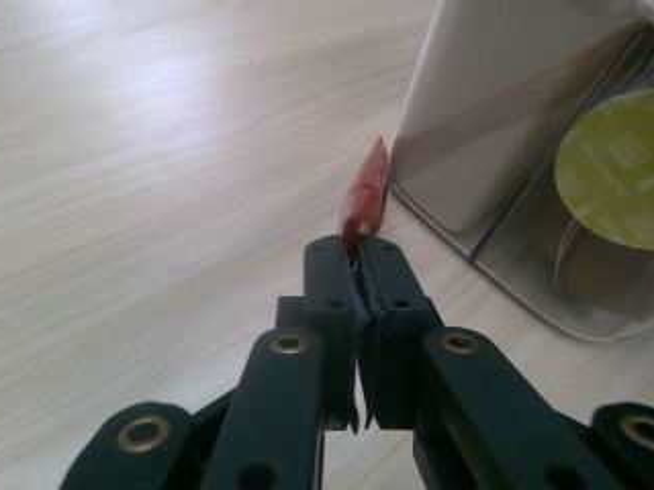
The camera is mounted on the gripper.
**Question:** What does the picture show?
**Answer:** A black gripper holds a small red packet over a pale wood-grain surface, next to a clear container with a green-topped item inside.

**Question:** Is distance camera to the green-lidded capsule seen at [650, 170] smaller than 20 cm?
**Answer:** Yes.

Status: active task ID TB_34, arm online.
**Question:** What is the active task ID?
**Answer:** TB_34

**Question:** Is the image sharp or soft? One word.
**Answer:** Soft

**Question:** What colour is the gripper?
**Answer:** The gripper is black.

